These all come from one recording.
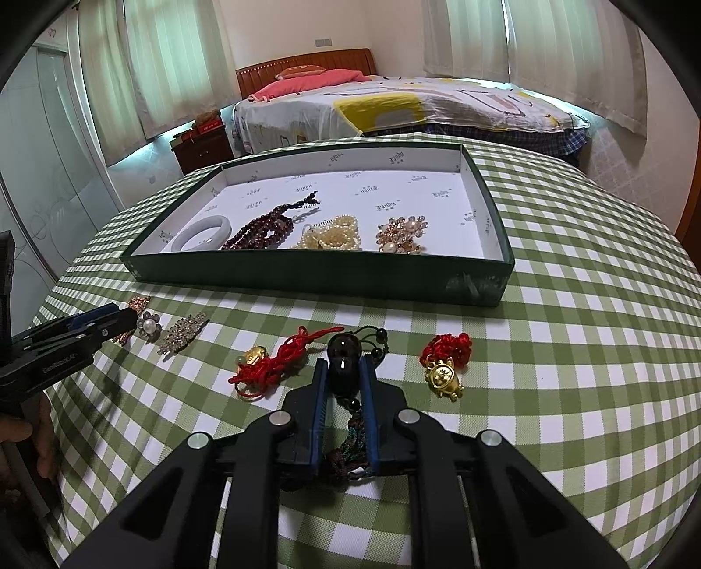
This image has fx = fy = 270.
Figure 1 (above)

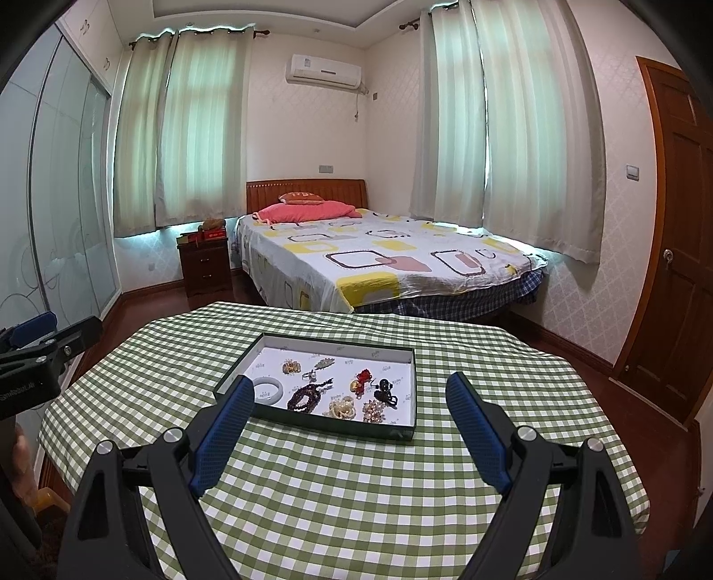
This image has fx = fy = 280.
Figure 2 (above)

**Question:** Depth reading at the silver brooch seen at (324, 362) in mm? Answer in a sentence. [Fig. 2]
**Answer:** Its depth is about 541 millimetres.

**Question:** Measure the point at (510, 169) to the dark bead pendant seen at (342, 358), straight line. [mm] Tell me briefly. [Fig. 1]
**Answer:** Straight line: 327 millimetres.

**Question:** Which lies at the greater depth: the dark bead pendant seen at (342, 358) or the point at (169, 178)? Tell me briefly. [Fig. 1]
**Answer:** Looks like the point at (169, 178).

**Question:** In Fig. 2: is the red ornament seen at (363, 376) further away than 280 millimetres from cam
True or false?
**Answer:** True.

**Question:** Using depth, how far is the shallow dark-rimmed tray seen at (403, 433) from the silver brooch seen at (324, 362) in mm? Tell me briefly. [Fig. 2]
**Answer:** Around 233 millimetres.

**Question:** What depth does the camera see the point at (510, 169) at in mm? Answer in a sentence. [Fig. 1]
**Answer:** The camera is 266 millimetres from the point at (510, 169).

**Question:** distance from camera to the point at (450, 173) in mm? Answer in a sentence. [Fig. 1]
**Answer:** I'd say 265 millimetres.

